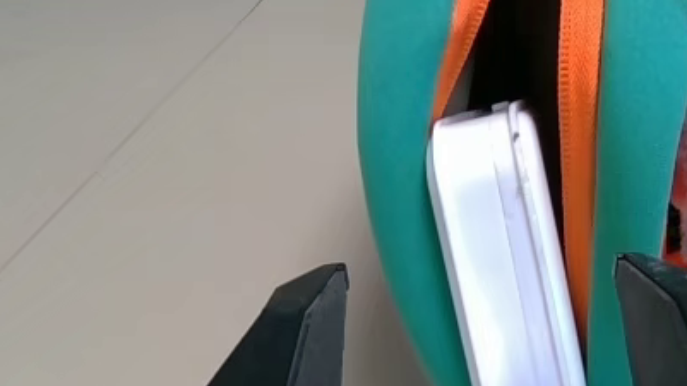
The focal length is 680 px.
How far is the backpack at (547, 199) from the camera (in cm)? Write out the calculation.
Physical span ≈ 8.2 cm
Opposite edges: (361, 168), (669, 220)
Apparent span = √((669 − 361)² + (220 − 168)²) = 312 px
Depth = focal length × physical span ÷ apparent span = 680 × 8.2 ÷ 312 = 17.9 cm
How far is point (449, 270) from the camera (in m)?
0.179
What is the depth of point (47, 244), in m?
0.436
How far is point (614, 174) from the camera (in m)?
0.164
